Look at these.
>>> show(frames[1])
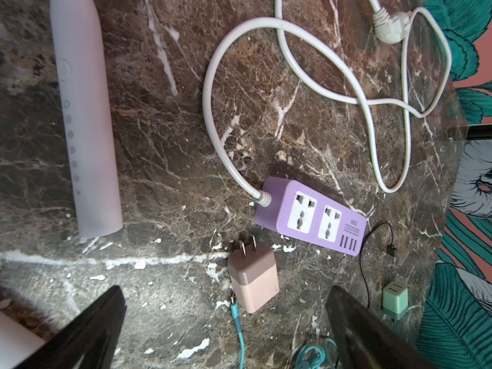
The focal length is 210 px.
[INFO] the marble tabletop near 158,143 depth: 5.9 inches.
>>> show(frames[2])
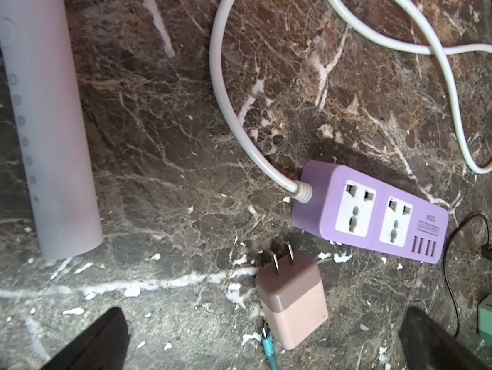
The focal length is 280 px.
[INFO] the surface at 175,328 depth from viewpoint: 7.1 inches.
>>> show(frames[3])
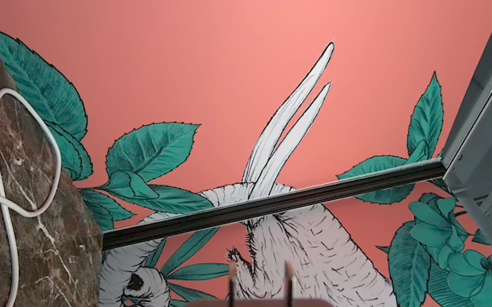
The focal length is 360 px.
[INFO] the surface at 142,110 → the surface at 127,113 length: 1.1 inches.
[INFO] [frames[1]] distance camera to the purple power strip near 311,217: 8.6 inches.
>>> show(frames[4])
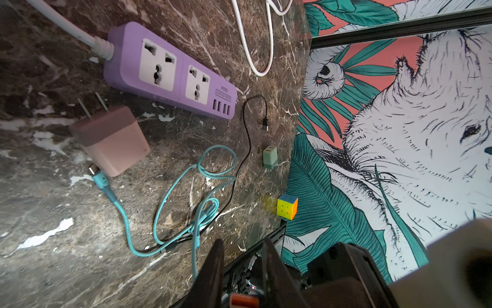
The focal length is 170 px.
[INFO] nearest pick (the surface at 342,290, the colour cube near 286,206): The surface at 342,290.
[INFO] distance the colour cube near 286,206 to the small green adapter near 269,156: 9.0 inches.
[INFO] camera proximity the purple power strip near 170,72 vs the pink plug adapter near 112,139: The pink plug adapter.
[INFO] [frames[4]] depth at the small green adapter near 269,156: 17.3 inches.
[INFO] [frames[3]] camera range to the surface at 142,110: 27.5 inches.
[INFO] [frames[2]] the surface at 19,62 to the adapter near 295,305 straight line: 7.3 inches.
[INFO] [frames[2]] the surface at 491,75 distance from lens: 12.8 inches.
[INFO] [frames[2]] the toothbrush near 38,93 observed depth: 4.6 inches.
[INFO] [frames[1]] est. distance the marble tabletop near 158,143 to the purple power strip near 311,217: 6.3 inches.
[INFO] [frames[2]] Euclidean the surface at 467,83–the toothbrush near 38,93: 15.5 inches.
